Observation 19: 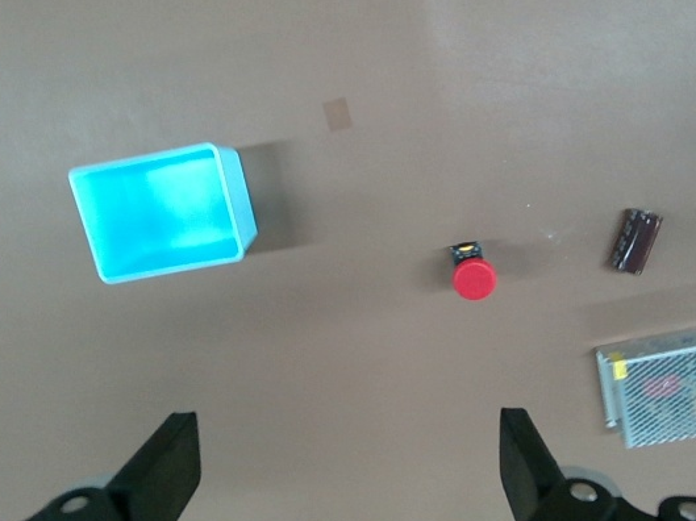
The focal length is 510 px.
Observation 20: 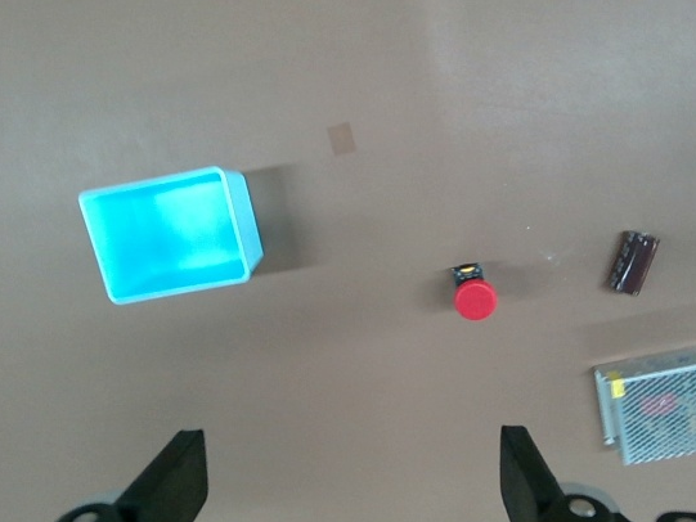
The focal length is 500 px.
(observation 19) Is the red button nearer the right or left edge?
right

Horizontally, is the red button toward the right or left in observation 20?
right

